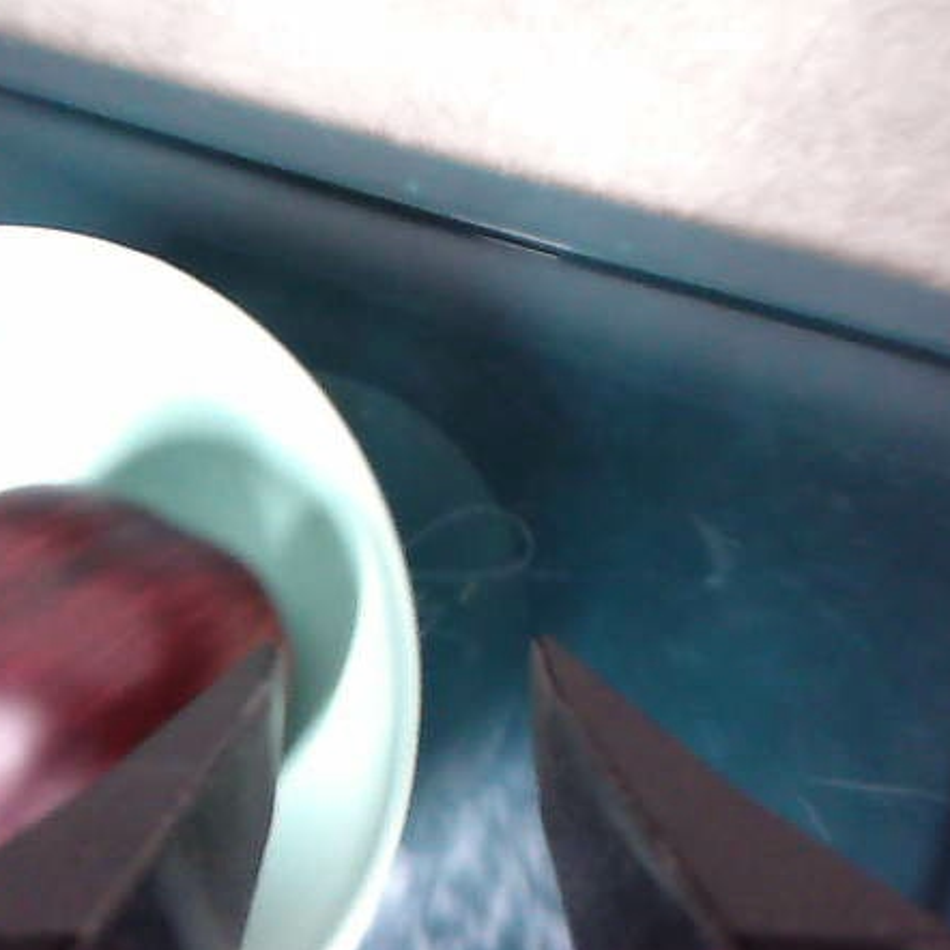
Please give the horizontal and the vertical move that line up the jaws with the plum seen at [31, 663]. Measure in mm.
Move 48mm to the left and 2mm up.
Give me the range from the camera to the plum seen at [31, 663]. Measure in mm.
123mm.
